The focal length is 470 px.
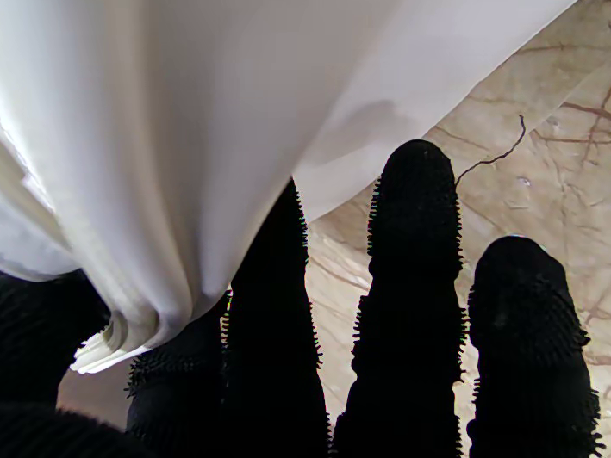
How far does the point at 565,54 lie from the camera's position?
13.0 centimetres

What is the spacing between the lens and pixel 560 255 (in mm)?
165

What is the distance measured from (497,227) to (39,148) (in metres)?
0.157

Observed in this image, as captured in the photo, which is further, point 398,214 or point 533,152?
point 533,152

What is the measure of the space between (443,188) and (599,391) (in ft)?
0.415

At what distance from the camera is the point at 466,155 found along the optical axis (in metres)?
0.171

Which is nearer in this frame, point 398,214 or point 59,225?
point 59,225

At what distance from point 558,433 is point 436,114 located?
0.354 ft

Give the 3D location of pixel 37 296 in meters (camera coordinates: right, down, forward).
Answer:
(-0.044, 0.011, 0.075)

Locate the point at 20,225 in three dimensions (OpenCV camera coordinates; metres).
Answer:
(-0.044, -0.001, 0.071)

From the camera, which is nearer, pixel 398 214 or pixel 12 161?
pixel 12 161

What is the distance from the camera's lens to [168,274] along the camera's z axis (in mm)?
85

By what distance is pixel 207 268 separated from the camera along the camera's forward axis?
0.093m

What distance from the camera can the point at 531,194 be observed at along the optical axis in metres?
0.160

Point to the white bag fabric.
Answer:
[134, 112]

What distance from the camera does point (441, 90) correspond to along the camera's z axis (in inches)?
6.00

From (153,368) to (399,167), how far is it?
0.238 ft

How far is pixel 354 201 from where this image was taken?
239mm
